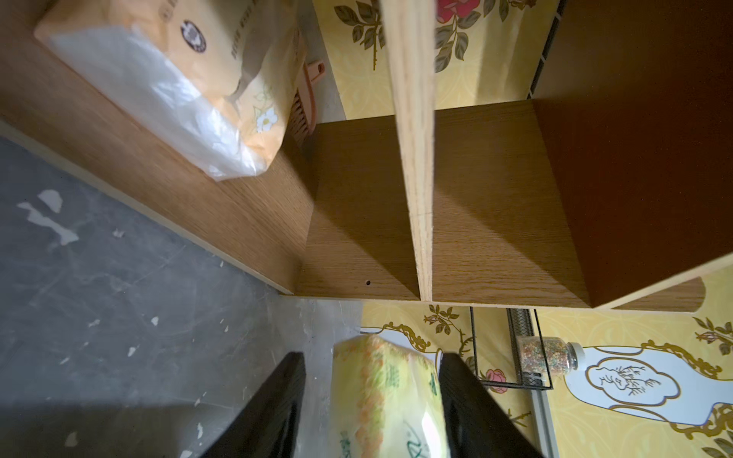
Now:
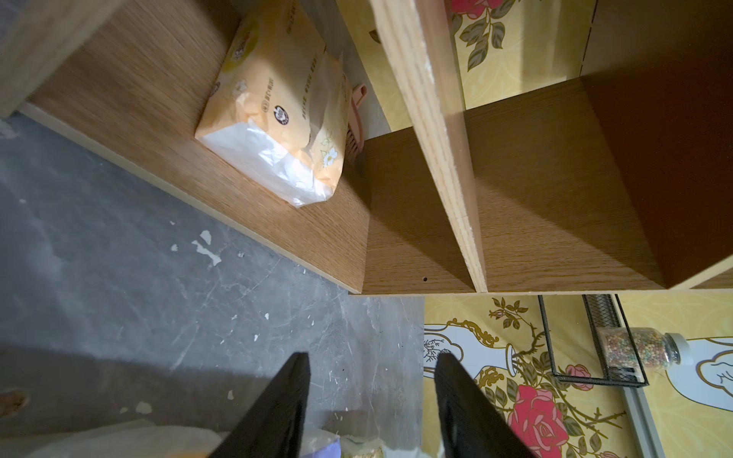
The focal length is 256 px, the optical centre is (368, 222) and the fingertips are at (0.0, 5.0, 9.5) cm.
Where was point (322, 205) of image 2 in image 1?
[254, 184]
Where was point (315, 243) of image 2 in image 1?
[239, 230]
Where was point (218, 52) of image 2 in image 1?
out of view
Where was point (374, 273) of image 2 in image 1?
[312, 272]
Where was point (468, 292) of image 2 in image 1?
[412, 299]
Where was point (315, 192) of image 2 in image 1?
[242, 162]
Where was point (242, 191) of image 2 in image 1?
[125, 142]
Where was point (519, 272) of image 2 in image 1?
[464, 282]
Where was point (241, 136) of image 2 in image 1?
[120, 50]
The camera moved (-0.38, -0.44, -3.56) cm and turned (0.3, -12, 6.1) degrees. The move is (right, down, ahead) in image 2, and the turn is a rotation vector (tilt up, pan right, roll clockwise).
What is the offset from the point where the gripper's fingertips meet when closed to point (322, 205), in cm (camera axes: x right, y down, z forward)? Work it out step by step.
In image 1: (254, 184)
Lens distortion: small
Without the rotation = (254, 184) rotated by (-0.3, 12, -6.1) degrees = (311, 197)
Disparity in x = 311 − 322 = -11 px
Pixels from centre = 311 − 368 = -57 px
Depth = (focal length × move right − pixels from centre × move ahead) / disparity = (256 × (-0.38) − (-57) × (-3.56)) / (-11) = (-97.28 − 202.92) / (-11) = -300.2 / (-11) = 27.3 cm
Right of the camera = (x − centre x) × depth / focal length = (322 − 368) × 27.3 / 256 = -4.9 cm
Down from the camera = (y − centre y) × depth / focal length = (205 − 222) × 27.3 / 256 = -1.8 cm
Offset = (right, down, depth) − fingertips = (-4.9, -1.8, 27.3) − (0.0, 5.0, 9.5) = (-4.9, -6.8, 17.8) cm
Would closing now pinch that exact spot? no
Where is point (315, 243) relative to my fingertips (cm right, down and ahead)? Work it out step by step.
In image 1: (239, 230)
Lens distortion: small
Without the rotation = (239, 230) rotated by (-0.3, 12, -6.1) degrees = (302, 241)
Disparity in x = 302 − 315 = -13 px
Pixels from centre = 302 − 368 = -66 px
Depth = (focal length × move right − pixels from centre × move ahead) / disparity = (256 × (-0.38) − (-66) × (-3.56)) / (-13) = (-97.28 − 234.96) / (-13) = -332.24 / (-13) = 25.6 cm
Right of the camera = (x − centre x) × depth / focal length = (315 − 368) × 25.6 / 256 = -5.3 cm
Down from the camera = (y − centre y) × depth / focal length = (243 − 222) × 25.6 / 256 = 2.1 cm
Offset = (right, down, depth) − fingertips = (-5.3, 2.1, 25.6) − (0.0, 5.0, 9.5) = (-5.3, -2.9, 16.1) cm
Would closing now pinch that exact spot? no
